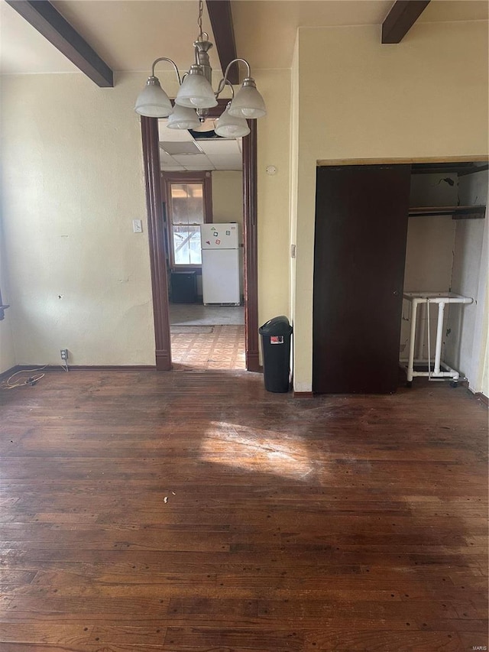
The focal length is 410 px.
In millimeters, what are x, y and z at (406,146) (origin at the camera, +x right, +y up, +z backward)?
(1204, 1331, -3057)

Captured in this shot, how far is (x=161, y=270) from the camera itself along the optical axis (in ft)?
13.3

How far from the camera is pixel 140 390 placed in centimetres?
375

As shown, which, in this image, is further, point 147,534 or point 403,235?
point 403,235

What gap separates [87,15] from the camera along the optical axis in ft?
8.98

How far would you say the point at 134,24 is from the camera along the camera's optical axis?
287 centimetres

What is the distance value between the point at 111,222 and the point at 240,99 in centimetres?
226

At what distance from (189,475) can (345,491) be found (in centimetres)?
90

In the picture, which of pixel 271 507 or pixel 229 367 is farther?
pixel 229 367

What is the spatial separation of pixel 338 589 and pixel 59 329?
3576 millimetres

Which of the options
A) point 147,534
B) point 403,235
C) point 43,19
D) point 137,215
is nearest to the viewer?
point 147,534

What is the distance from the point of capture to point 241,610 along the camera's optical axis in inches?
62.1

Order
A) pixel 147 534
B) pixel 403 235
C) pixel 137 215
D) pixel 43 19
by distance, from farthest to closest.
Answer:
pixel 137 215
pixel 403 235
pixel 43 19
pixel 147 534

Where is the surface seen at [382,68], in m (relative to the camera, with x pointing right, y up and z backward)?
(0.99, 1.86, -2.97)

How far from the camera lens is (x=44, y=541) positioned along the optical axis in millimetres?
1938

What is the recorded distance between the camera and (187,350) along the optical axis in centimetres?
496

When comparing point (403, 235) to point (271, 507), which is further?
point (403, 235)

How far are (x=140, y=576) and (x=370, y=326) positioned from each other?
2.46 metres

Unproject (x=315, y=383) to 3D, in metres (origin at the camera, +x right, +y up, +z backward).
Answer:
(0.61, -0.49, -3.52)

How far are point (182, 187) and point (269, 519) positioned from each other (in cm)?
721

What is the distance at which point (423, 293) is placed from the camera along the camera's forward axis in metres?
3.75

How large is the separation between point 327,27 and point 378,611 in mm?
3487

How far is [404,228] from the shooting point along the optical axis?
322 centimetres
